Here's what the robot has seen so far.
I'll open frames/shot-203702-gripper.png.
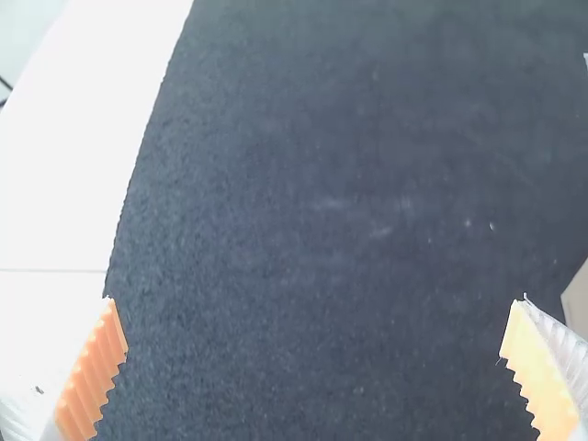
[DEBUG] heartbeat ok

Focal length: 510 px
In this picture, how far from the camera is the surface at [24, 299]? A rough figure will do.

The depth of the surface at [24, 299] is 0.37 metres.

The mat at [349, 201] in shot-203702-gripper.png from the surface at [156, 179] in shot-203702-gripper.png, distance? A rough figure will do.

The segment joining the mat at [349, 201] in shot-203702-gripper.png and the surface at [156, 179] in shot-203702-gripper.png has a length of 0.17 metres.

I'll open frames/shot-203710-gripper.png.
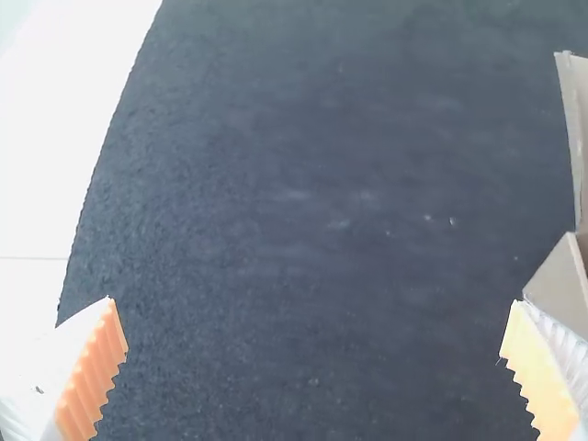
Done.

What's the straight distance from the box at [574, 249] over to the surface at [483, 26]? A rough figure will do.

The direct distance between the box at [574, 249] and the surface at [483, 26] works out to 0.38 metres.

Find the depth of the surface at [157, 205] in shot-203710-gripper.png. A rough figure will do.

The surface at [157, 205] in shot-203710-gripper.png has a depth from the camera of 0.39 metres.

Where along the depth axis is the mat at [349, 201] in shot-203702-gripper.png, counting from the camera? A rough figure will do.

From where the picture was taken, the mat at [349, 201] in shot-203702-gripper.png is about 0.40 metres away.

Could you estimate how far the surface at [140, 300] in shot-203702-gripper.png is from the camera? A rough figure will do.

The estimated depth of the surface at [140, 300] in shot-203702-gripper.png from the camera is 0.36 metres.

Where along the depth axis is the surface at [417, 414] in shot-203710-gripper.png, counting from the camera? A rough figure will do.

The depth of the surface at [417, 414] in shot-203710-gripper.png is 0.31 metres.

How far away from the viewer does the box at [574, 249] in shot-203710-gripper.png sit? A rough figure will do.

Relative to the camera, the box at [574, 249] in shot-203710-gripper.png sits at a depth of 0.28 metres.

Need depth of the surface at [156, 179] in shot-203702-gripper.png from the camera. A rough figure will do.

The distance from the camera to the surface at [156, 179] in shot-203702-gripper.png comes out to 0.43 metres.

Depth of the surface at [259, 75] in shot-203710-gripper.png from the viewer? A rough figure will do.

The camera sees the surface at [259, 75] in shot-203710-gripper.png at a depth of 0.48 metres.

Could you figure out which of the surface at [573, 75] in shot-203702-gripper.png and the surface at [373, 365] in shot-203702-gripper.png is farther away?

Of the surface at [573, 75] in shot-203702-gripper.png and the surface at [373, 365] in shot-203702-gripper.png, the more remote from the camera is the surface at [573, 75] in shot-203702-gripper.png.

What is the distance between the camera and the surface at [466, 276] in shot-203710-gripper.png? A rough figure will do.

Measured from the camera, the surface at [466, 276] in shot-203710-gripper.png is 0.36 metres away.

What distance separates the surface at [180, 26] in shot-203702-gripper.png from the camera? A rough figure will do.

From where the picture was taken, the surface at [180, 26] in shot-203702-gripper.png is about 0.57 metres away.

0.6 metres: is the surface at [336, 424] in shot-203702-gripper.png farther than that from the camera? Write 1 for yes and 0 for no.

0

